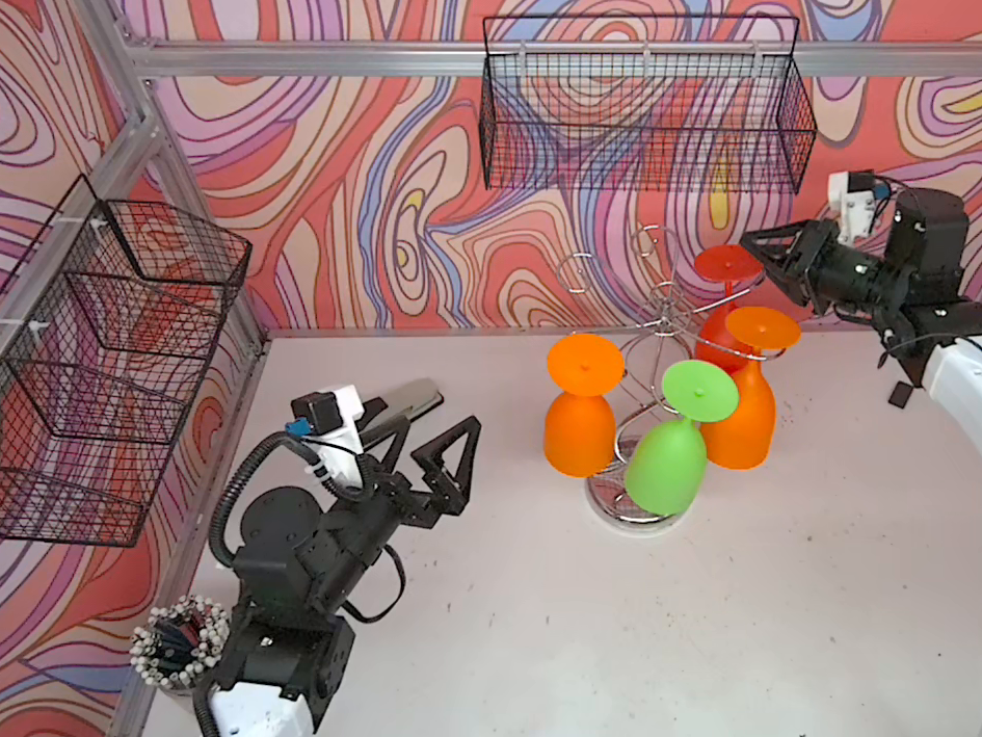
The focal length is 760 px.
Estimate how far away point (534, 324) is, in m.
1.279
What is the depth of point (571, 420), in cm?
82.8
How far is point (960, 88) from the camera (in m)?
0.988
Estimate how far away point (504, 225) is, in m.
1.132
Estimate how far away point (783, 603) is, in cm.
93.5
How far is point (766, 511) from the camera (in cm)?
101.9
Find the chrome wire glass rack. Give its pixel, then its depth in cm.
(643, 264), 119.9 cm
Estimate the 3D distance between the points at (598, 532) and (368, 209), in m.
0.573
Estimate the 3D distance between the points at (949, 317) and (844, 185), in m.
0.213
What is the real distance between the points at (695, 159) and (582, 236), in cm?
20.4
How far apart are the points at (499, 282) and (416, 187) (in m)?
0.200
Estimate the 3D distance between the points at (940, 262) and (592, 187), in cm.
55.2
